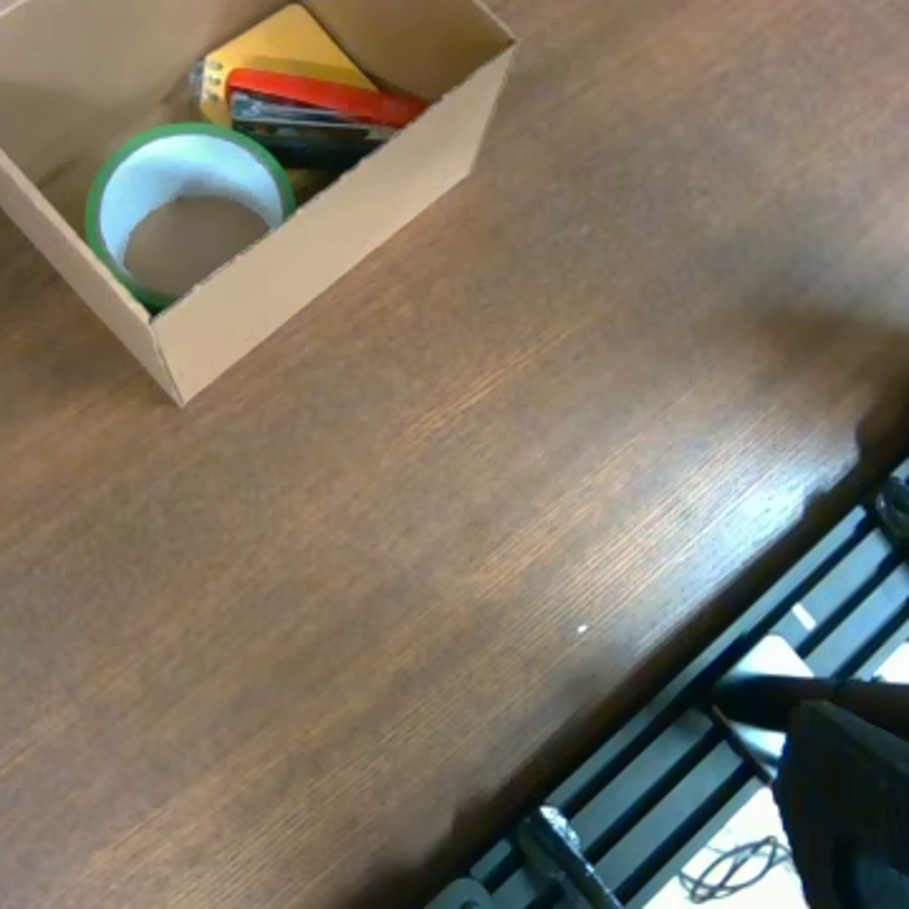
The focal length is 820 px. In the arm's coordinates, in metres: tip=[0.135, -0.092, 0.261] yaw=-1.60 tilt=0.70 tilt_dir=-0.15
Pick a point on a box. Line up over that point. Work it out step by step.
Box: pixel (54, 74)
Going straight down, the gripper lands at: (318, 679)
Offset right in the image ≈ -0.122 m
Offset up in the image ≈ 0.250 m
Image right, in the arm's axes = (cos(yaw), sin(yaw)) = (cos(-1.60), sin(-1.60)) = (-0.029, -1.000)
Image up, in the arm's axes = (-sin(yaw), cos(yaw)) = (1.000, -0.029)
Move = offset right * image right + offset up * image up = -0.122 * (-0.029, -1.000) + 0.250 * (1.000, -0.029) = (0.254, 0.115) m
Target = tip + move = (0.135, -0.092) + (0.254, 0.115) = (0.389, 0.023) m
Distance to move = sqrt(0.254^2 + 0.115^2) = 0.279 m
Lined up already (within 0.02 m)? 0.279 >= 0.02, so no
